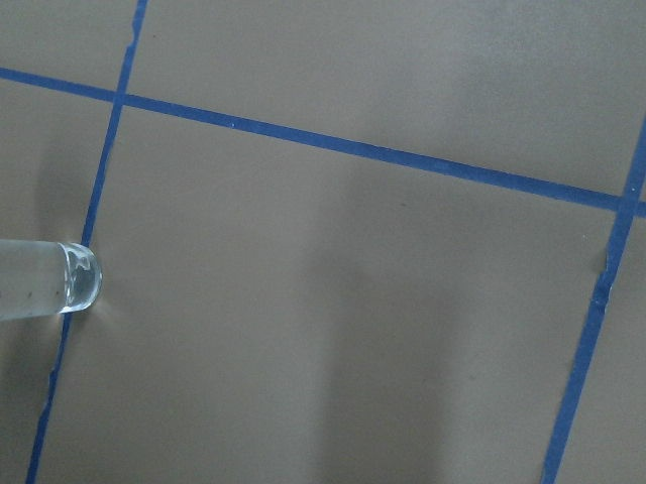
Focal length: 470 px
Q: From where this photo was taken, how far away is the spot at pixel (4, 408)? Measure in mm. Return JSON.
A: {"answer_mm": 434}
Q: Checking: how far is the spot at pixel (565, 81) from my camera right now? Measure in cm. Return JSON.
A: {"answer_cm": 31.3}
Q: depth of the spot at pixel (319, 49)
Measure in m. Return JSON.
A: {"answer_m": 0.358}
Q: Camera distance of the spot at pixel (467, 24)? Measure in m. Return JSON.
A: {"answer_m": 0.330}
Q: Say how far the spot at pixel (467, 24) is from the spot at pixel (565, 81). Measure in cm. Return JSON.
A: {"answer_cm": 7.8}
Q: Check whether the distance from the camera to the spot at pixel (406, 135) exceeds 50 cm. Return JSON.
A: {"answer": false}
